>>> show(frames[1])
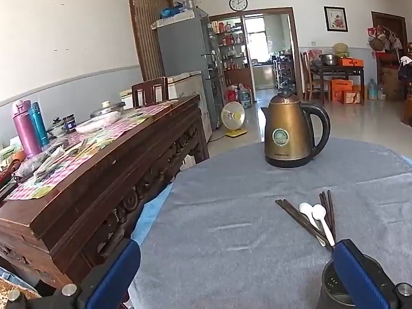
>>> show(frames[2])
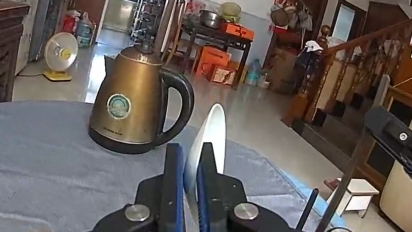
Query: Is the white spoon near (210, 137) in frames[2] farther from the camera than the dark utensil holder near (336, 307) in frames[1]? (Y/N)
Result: N
